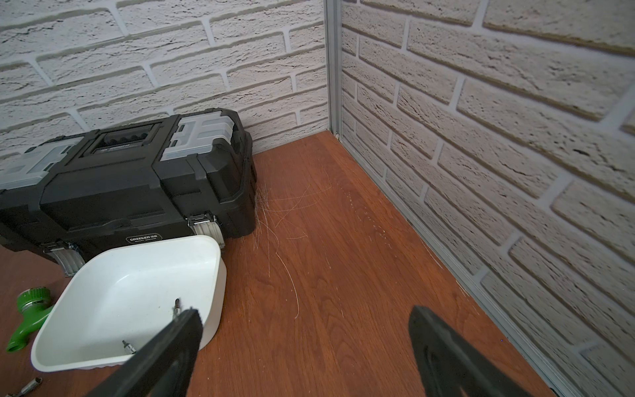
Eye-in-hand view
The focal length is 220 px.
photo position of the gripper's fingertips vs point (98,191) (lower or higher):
lower
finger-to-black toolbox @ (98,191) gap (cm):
39.7
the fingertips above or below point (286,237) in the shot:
below
